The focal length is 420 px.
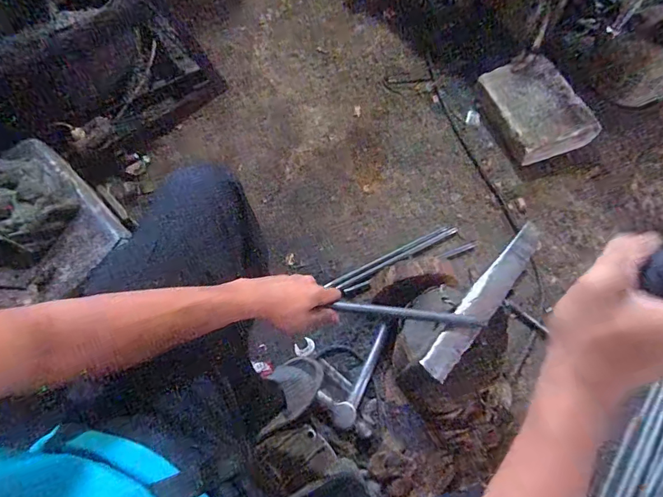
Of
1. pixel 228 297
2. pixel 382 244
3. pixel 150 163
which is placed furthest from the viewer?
pixel 150 163

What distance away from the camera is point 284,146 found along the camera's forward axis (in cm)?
121.1

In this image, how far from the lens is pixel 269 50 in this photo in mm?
1374

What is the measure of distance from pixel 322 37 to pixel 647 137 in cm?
98.8

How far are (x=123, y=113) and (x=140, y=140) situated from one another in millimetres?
101

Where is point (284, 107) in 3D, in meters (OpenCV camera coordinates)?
(-0.141, -0.425, 1.270)

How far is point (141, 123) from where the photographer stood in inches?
48.89

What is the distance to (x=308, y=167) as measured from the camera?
118.2 centimetres

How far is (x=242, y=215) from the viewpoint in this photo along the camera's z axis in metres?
1.14

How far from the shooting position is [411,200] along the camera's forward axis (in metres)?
1.10

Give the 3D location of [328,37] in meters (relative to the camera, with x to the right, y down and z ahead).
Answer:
(-0.008, -0.690, 1.376)

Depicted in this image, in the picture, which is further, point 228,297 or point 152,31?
point 152,31

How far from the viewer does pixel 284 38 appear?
1383 mm

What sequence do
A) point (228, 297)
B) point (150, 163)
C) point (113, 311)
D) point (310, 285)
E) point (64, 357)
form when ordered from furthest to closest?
point (150, 163), point (310, 285), point (228, 297), point (113, 311), point (64, 357)

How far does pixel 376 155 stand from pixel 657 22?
0.76m

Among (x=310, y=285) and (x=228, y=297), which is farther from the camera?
(x=310, y=285)

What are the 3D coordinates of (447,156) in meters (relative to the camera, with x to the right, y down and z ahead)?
(0.321, -0.254, 1.160)

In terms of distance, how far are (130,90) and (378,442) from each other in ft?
3.90

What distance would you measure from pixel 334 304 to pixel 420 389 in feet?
1.36

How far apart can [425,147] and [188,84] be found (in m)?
0.74

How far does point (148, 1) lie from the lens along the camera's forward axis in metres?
1.16

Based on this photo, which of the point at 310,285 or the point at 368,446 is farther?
the point at 368,446

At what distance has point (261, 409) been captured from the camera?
77.8cm
